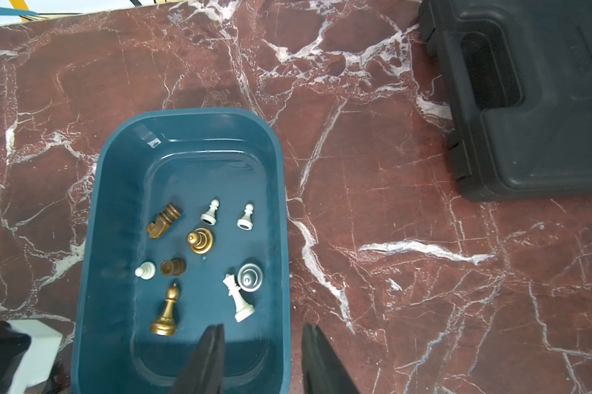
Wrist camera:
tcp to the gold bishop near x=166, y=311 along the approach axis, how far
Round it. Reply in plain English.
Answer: Along where the gripper points, the separation between its tips and the gold bishop near x=166, y=311 is 12 centimetres.
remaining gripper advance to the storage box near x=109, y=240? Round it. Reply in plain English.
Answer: Only counting the approach direction, the storage box near x=109, y=240 is forward of the fingertip plane by 14 centimetres.
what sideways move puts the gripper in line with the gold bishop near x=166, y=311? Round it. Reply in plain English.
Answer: The TCP must translate sideways to align with the gold bishop near x=166, y=311, by 9 centimetres left.
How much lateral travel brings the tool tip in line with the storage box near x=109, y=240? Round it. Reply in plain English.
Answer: Measured left/right from the fingertips, the storage box near x=109, y=240 sits 14 centimetres left.
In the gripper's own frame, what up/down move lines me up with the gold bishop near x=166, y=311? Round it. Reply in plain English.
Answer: The TCP, moving up or down in the gripper's own frame to center on the gold bishop near x=166, y=311, needs to go 13 centimetres down.
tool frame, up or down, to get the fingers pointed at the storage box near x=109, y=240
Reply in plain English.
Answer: In the tool frame, pointing straight at the storage box near x=109, y=240 requires the gripper to move down.
